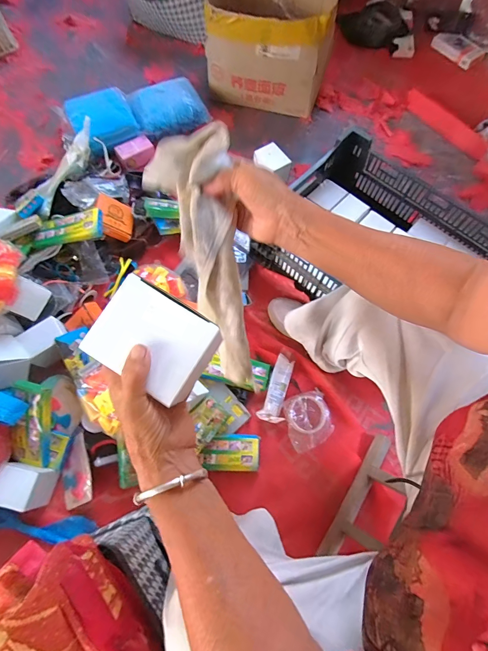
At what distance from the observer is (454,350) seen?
1.163 feet

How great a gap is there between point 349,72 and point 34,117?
1081 mm

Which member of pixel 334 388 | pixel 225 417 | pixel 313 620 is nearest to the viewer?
pixel 313 620

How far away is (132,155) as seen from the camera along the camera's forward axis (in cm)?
98.0

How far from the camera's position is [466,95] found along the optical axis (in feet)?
4.04

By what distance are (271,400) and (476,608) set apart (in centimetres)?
58.1

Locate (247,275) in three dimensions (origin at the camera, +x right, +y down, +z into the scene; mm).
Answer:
(10, -131, 840)

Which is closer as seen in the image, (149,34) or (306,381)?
(306,381)

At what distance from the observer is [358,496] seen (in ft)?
2.24

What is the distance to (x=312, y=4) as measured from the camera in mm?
1016

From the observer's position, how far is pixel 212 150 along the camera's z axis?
292 millimetres

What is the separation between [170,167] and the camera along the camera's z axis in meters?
0.31

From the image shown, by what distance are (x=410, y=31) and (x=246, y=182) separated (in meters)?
1.50

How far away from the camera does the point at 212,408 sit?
0.71 metres

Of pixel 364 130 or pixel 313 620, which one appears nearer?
pixel 313 620

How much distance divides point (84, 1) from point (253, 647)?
79.46 inches

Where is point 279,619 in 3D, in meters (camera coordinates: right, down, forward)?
(0.026, 0.219, 0.236)

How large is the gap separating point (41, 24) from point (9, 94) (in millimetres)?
407

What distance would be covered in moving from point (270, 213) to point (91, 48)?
1.49 meters

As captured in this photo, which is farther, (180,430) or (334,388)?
(334,388)

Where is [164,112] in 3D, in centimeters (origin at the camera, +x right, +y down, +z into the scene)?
(-24.6, -65.6, 98.0)

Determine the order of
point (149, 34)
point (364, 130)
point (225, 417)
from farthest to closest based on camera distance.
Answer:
point (149, 34) > point (364, 130) > point (225, 417)

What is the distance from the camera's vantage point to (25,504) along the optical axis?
2.004 ft
